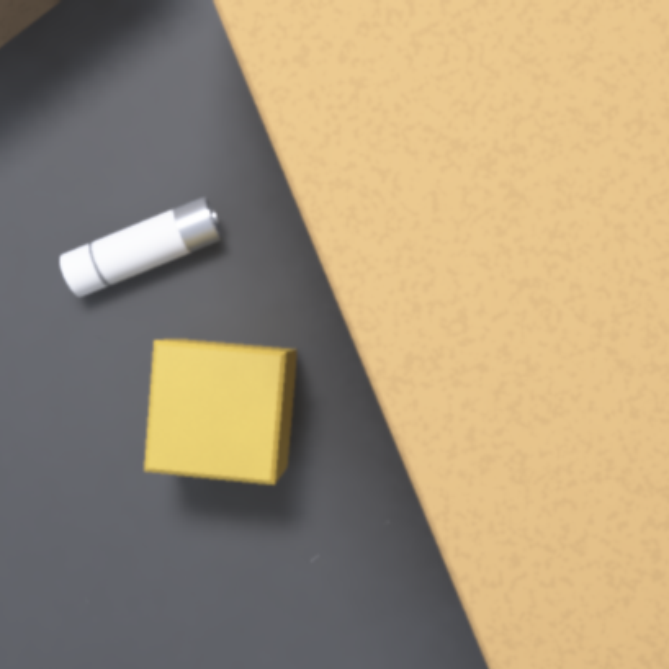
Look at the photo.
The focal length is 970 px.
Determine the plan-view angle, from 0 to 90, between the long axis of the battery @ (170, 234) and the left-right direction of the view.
21°.

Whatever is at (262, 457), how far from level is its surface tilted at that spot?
0°.

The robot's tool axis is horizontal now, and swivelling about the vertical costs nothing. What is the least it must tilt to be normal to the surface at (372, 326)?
90°.

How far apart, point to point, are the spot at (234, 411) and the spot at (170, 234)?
6 cm.

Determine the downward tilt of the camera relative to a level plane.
87°.

